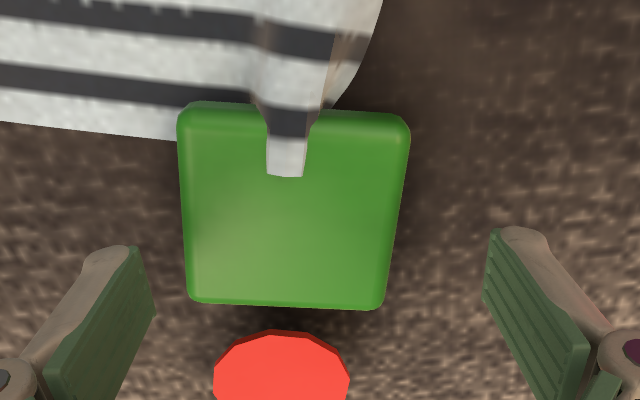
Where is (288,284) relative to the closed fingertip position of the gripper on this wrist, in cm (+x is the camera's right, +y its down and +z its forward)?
(-0.9, 0.8, 2.2)

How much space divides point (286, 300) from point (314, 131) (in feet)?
0.20

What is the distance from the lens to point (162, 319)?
18.9 centimetres

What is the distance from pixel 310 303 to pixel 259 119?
0.07 meters

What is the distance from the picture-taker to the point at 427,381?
0.21 m

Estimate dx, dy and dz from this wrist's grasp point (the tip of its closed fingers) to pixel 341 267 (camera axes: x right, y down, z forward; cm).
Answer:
(0.8, 0.2, 1.9)

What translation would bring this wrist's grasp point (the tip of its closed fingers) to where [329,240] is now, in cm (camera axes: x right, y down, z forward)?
(0.4, -0.7, 1.4)

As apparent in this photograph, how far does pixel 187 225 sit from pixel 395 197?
0.215ft

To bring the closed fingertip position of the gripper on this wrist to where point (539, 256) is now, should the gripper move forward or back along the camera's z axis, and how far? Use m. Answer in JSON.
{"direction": "back", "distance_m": 0.021}

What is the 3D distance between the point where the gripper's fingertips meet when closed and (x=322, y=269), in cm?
2.0

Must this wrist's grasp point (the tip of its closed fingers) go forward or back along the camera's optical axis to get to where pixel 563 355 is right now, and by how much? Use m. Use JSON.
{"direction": "back", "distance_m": 0.043}

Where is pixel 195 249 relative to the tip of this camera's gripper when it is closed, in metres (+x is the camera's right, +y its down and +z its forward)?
(-0.039, -0.004, 0.015)

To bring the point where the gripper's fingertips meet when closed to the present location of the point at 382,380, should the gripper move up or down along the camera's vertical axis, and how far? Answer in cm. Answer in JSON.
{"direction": "down", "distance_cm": 6.0}

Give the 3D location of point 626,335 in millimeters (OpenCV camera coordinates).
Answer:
(59, 26, 90)

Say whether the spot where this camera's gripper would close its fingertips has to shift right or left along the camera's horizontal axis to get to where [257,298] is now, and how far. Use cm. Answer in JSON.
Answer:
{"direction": "left", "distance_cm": 2.0}

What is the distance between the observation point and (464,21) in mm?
138

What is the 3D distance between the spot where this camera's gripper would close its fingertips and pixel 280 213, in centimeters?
2.2

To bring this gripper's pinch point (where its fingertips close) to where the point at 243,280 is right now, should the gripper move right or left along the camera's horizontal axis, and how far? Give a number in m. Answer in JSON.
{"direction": "left", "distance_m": 0.024}

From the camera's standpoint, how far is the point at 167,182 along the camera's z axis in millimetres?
161

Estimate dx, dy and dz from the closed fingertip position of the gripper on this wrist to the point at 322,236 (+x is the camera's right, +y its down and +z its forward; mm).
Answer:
(2, -9, 14)
